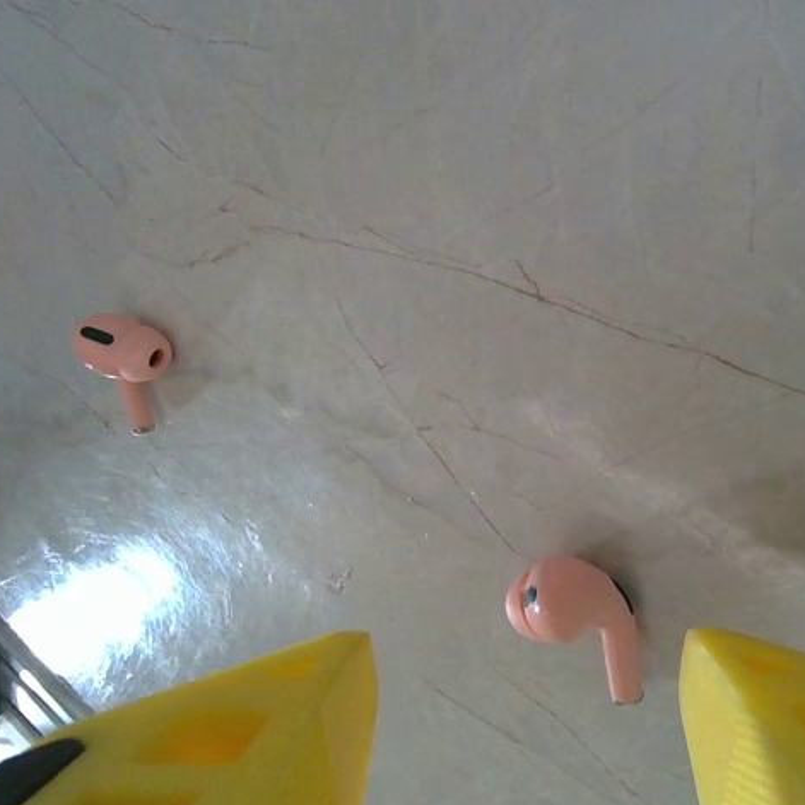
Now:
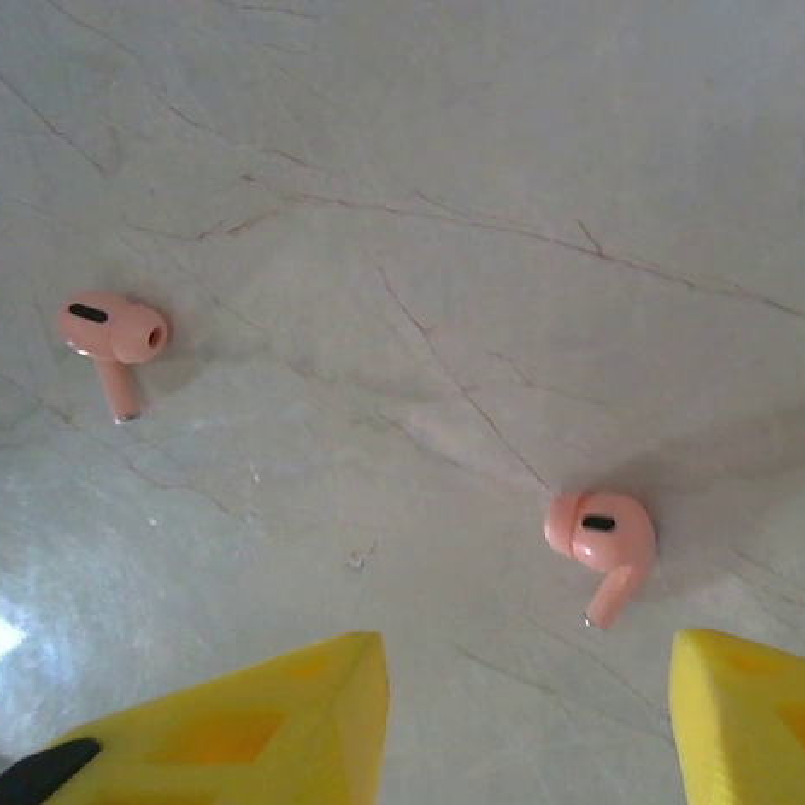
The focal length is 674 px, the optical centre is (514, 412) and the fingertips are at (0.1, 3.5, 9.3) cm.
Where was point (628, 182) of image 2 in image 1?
[563, 219]
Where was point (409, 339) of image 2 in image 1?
[367, 373]
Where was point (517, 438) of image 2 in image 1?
[469, 482]
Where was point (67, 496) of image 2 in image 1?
[112, 494]
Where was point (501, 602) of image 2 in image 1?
[463, 643]
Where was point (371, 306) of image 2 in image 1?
[333, 339]
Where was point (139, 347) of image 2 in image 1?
[140, 368]
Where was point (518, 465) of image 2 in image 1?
[472, 510]
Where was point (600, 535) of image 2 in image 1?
[542, 596]
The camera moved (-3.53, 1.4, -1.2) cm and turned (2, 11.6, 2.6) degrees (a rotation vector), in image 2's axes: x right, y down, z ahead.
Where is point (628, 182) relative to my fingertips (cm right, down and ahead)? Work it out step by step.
Same point in image 1: (563, 219)
Lens distortion: small
Without the rotation = (563, 219) rotated by (-2, -11.6, -2.6) degrees = (418, 244)
Parallax in x = 418 - 628 = -210 px
Pixels from centre = 418 - 514 = -96 px
Depth = (focal length * move right - pixels from centre * move ahead) / parallax = (674 * (-3.53) - (-96) * (-1.2)) / (-210) = (-2379.22 - 115.2) / (-210) = -2494.42 / (-210) = 11.9 cm
Right of the camera = (x - centre x) * depth / focal length = (628 - 514) * 11.9 / 674 = 2.0 cm
Down from the camera = (y - centre y) * depth / focal length = (182 - 412) * 11.9 / 674 = -4.1 cm
From the fingertips = (right, down, depth) - fingertips = (2.0, -4.1, 11.9) - (0.1, 3.5, 9.3) = (1.9, -7.6, 2.6) cm
Between the fingers? no
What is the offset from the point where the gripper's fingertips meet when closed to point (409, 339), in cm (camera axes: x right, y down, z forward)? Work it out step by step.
Same point in image 1: (367, 373)
Lens distortion: small
Without the rotation = (367, 373) rotated by (-2, -11.6, -2.6) degrees = (214, 405)
Parallax in x = 214 - 409 = -195 px
Pixels from centre = 214 - 514 = -300 px
Depth = (focal length * move right - pixels from centre * move ahead) / parallax = (674 * (-3.53) - (-300) * (-1.2)) / (-195) = (-2379.22 - 360) / (-195) = -2739.22 / (-195) = 14.0 cm
Right of the camera = (x - centre x) * depth / focal length = (409 - 514) * 14.0 / 674 = -2.2 cm
Down from the camera = (y - centre y) * depth / focal length = (339 - 412) * 14.0 / 674 = -1.5 cm
From the fingertips = (right, down, depth) - fingertips = (-2.2, -1.5, 14.0) - (0.1, 3.5, 9.3) = (-2.3, -5.0, 4.7) cm
Between the fingers? no
